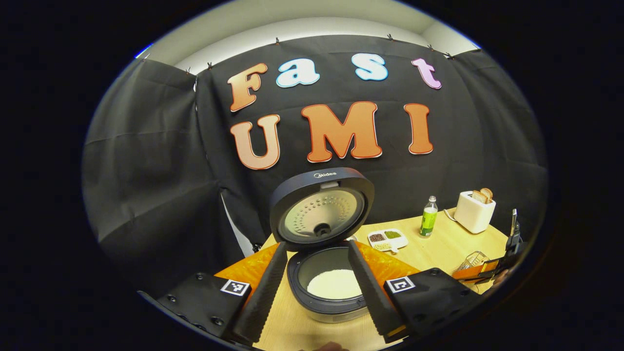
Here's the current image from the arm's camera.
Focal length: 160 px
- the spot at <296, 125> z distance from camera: 28.9 inches.
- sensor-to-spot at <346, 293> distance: 11.7 inches.
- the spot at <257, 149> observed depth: 32.3 inches.
